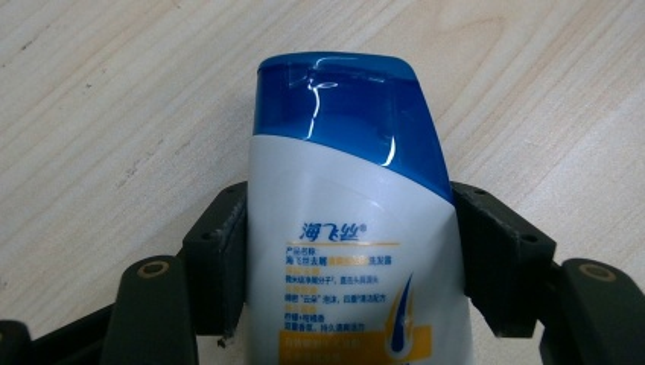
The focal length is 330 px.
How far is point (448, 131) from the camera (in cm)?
11.2
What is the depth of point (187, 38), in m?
0.114
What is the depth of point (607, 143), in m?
0.111
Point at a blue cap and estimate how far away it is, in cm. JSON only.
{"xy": [346, 107], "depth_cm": 7.0}
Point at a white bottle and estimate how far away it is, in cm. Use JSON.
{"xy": [346, 251], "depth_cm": 7.5}
